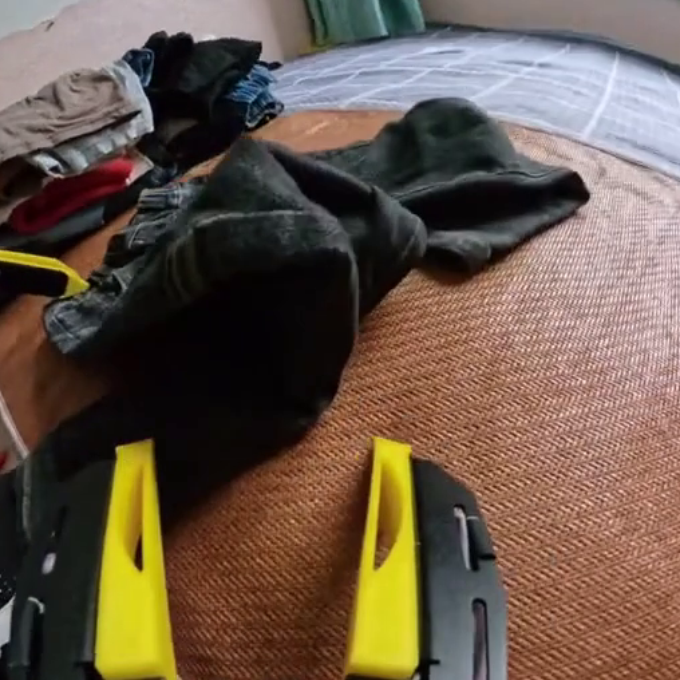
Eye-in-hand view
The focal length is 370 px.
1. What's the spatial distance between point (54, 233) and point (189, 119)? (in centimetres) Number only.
30.3
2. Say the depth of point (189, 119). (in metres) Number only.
0.597
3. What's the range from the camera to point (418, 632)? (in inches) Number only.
2.2
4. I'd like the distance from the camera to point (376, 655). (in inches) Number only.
2.0
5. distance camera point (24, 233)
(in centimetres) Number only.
46.6
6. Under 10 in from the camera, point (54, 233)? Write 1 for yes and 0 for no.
0
